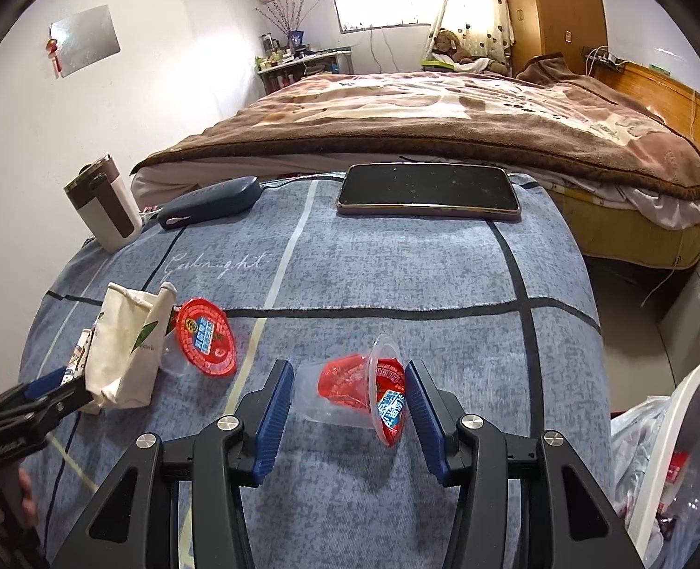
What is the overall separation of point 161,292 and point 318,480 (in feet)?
0.458

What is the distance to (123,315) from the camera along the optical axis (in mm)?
151

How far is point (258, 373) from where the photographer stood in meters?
0.147

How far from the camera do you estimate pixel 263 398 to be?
0.089m

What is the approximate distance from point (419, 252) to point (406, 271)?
0.76 inches

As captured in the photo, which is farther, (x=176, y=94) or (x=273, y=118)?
(x=176, y=94)

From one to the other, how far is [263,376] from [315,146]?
0.502 meters

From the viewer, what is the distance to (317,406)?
11.2 centimetres

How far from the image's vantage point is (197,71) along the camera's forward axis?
4.173 feet

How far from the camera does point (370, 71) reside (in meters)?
2.063

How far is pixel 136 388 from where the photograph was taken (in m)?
0.128

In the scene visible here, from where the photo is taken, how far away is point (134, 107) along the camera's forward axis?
939 millimetres

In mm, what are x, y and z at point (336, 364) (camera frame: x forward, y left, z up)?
(114, 5, -32)

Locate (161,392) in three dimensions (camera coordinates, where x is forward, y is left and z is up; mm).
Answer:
(147, 122, -69)

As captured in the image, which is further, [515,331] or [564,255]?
[564,255]

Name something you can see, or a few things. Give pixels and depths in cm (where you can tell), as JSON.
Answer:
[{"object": "cream cup", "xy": [125, 347], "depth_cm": 14.1}, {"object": "phone", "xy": [427, 198], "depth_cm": 22.3}, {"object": "clear jelly cup", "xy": [353, 394]}, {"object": "white bin", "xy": [669, 454]}]

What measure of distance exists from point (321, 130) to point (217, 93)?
64.14 inches

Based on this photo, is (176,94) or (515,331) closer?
(515,331)
